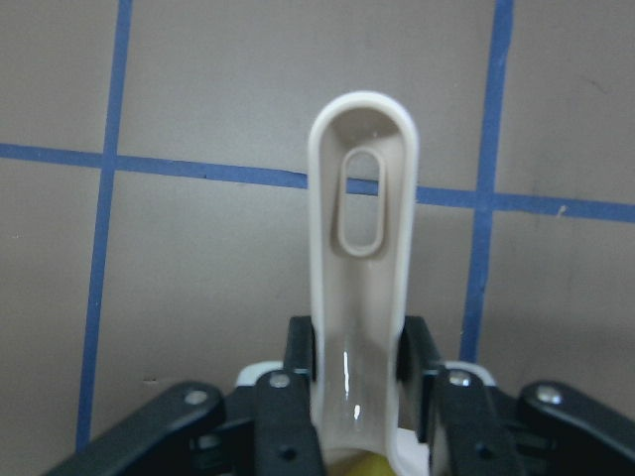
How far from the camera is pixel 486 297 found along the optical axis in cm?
25.8

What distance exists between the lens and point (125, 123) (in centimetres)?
30.0

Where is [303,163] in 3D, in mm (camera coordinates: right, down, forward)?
(-11, -44, 278)

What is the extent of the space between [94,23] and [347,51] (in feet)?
0.567

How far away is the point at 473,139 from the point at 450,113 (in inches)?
0.77

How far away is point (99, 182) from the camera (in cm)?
30.2

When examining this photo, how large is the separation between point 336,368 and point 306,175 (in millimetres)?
141

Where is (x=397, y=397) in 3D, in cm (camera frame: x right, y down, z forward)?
(2.6, 5.5, 15.7)

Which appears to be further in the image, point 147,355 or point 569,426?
point 147,355

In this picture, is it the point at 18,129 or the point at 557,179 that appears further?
the point at 18,129

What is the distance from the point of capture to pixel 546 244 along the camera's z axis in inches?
9.96

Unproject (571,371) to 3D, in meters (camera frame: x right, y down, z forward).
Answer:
(0.137, 0.074, 0.251)

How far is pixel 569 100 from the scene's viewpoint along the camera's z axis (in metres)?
0.251

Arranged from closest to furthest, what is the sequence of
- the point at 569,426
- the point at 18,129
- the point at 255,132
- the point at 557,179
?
the point at 569,426
the point at 557,179
the point at 255,132
the point at 18,129

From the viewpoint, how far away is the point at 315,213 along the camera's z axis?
149mm

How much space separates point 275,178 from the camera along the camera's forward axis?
0.282 metres

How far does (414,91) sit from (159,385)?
240 mm

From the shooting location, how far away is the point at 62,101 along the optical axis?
1.012 ft

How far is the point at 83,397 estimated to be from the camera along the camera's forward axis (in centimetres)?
30.3

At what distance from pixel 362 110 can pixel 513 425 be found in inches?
3.82

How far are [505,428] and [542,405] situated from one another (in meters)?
0.018

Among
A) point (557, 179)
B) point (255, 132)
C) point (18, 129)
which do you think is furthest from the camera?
point (18, 129)

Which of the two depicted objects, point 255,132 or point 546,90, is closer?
point 546,90
